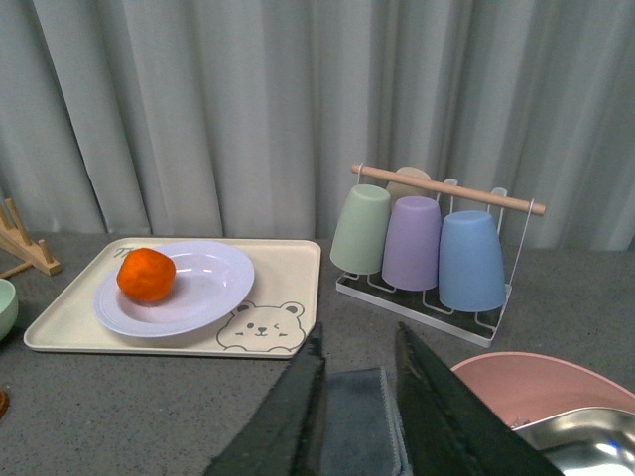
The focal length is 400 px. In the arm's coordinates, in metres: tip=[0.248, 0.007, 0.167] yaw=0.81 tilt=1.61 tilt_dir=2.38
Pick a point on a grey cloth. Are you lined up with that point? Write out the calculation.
Grey cloth: pixel (360, 421)
Spot straight below the gripper: below the image
Gap right in the image ≈ 0.026 m
Gap up in the image ≈ 0.189 m
Image right, in the arm's axes = (cos(yaw), sin(yaw)) = (cos(0.81), sin(0.81)) = (0.689, 0.724)
Image up, in the arm's axes = (-sin(yaw), cos(yaw)) = (-0.724, 0.689)
Move = gap right · image right + gap up · image up = 0.026 · (0.689, 0.724) + 0.189 · (-0.724, 0.689) = (-0.119, 0.149) m
Target = tip + move = (0.248, 0.007) + (-0.119, 0.149) = (0.129, 0.156) m
Distance to move = √((-0.119)² + 0.149²) = 0.191 m
Lined up (within 0.02 m)? 0.191 ≥ 0.02, so no
